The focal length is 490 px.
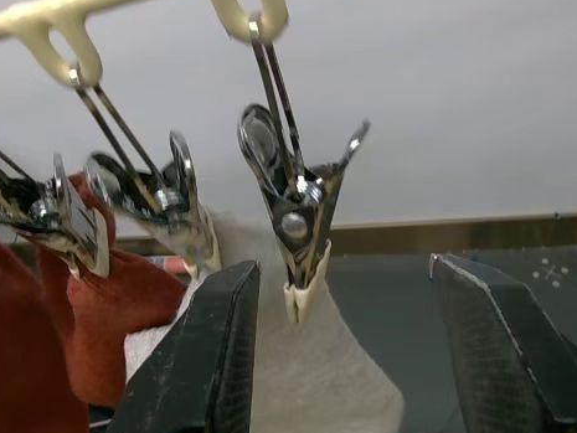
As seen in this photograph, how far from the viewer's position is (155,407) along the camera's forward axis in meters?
0.062

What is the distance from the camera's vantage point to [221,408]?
6.4 cm

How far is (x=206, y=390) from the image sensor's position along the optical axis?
0.063 meters

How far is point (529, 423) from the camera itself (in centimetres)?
6.2

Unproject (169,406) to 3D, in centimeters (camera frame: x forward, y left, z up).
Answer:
(6.2, 1.5, -2.4)

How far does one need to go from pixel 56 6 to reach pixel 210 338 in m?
0.114

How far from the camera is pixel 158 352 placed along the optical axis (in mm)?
71

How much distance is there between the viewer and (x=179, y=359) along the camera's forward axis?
6.9 cm

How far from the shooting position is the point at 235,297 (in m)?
0.081

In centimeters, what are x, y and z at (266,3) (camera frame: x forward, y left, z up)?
(13.8, 0.6, 6.0)

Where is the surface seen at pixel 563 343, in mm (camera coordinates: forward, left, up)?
(68, -39, -18)

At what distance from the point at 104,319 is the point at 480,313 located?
0.132m

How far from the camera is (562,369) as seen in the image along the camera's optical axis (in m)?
0.063

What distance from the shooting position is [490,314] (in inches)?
2.95
